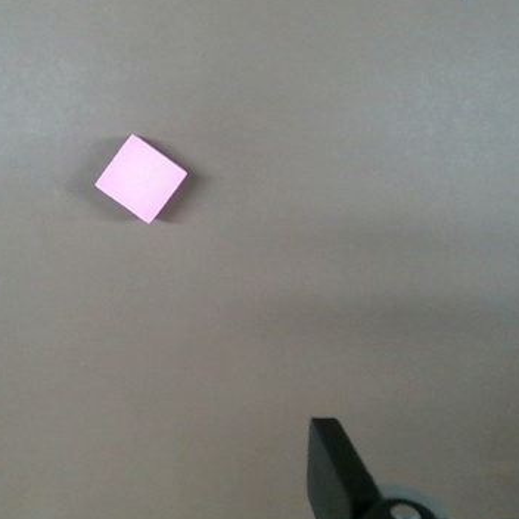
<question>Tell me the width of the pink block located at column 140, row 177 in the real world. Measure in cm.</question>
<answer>About 6.3 centimeters.</answer>
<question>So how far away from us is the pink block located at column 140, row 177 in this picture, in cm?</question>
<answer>About 53.2 centimeters.</answer>
